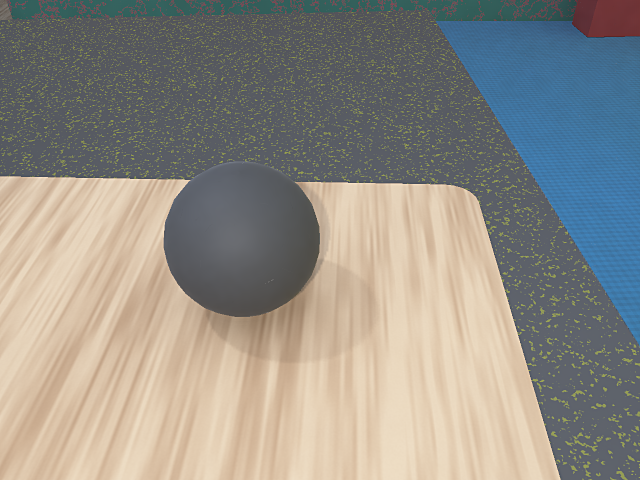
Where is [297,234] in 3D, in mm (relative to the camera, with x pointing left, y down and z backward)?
(8, -2, -193)

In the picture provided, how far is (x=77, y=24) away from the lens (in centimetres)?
50.0

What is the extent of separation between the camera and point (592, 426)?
0.18 meters

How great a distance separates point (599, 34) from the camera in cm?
286.4

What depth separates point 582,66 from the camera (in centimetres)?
258.1

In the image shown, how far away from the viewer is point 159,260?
0.811 ft

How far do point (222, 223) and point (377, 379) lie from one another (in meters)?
0.07

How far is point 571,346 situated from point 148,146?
241mm

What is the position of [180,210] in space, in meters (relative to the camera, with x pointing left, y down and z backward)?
(0.047, -0.010, -0.193)

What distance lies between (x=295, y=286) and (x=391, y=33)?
1.108 feet

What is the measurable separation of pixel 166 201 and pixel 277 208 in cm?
11.2

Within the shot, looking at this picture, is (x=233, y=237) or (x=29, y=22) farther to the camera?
(x=29, y=22)

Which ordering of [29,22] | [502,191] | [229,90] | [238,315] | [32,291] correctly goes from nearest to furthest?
1. [238,315]
2. [32,291]
3. [502,191]
4. [229,90]
5. [29,22]

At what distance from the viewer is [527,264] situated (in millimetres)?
243

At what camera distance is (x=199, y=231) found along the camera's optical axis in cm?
18.6

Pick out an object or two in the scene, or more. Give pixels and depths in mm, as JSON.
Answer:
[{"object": "ball", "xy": [241, 239], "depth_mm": 184}]

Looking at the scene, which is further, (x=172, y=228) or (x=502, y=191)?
(x=502, y=191)

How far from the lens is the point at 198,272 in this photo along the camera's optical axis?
0.19m
